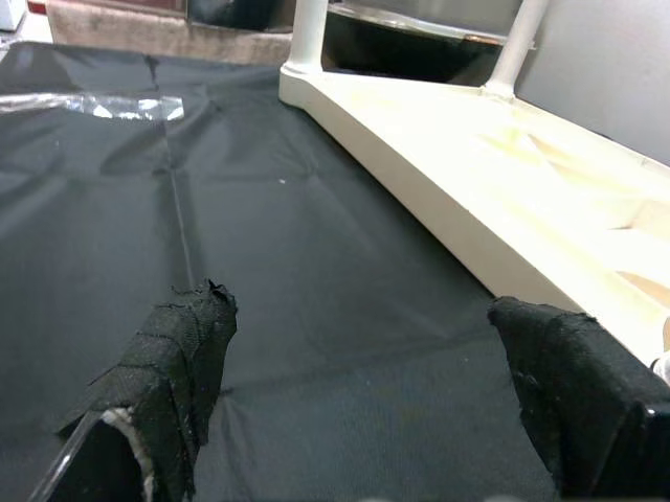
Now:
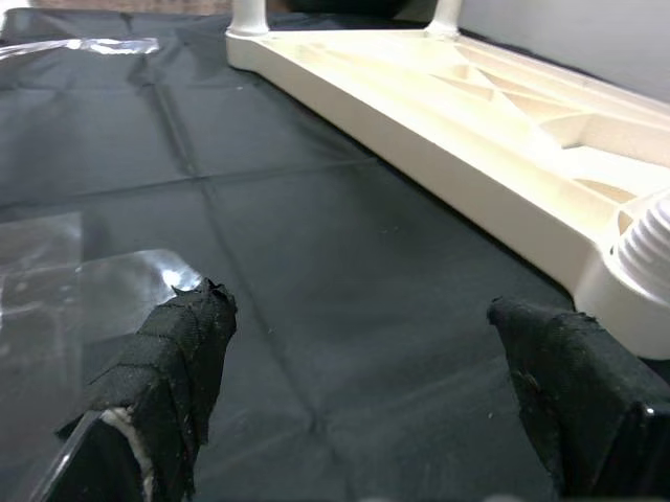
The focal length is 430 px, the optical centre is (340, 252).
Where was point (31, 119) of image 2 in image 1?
out of view
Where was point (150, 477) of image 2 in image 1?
on the gripper
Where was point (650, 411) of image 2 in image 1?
on the gripper
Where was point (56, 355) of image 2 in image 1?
out of view
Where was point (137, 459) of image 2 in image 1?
on the gripper
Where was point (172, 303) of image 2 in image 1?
on the gripper
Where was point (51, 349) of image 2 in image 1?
out of view
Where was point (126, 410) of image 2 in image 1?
on the gripper
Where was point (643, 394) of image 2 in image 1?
on the gripper
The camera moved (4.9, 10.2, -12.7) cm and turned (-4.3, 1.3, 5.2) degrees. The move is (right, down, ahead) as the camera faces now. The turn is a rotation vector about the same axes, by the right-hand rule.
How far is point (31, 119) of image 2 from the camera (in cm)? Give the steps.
In image 1: out of view, so can't triangulate
Depth by eye ~ 32.4 cm
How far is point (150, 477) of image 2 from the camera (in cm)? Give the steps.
In image 1: it moves with the camera, so can't triangulate
Depth by eye ~ 6.5 cm
